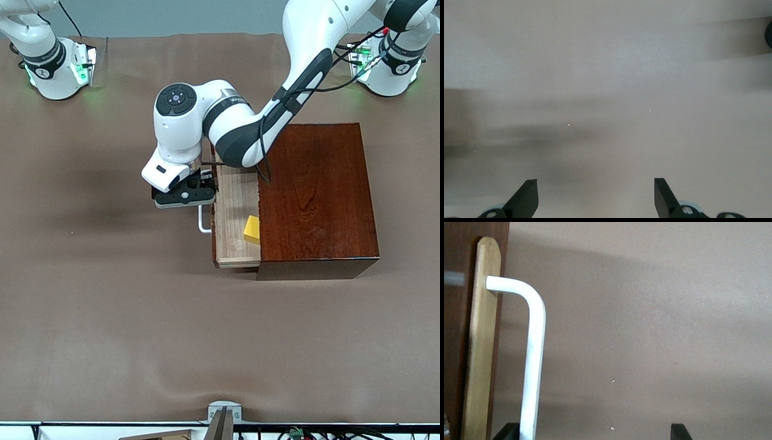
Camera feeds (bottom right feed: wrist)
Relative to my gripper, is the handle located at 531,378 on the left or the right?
left

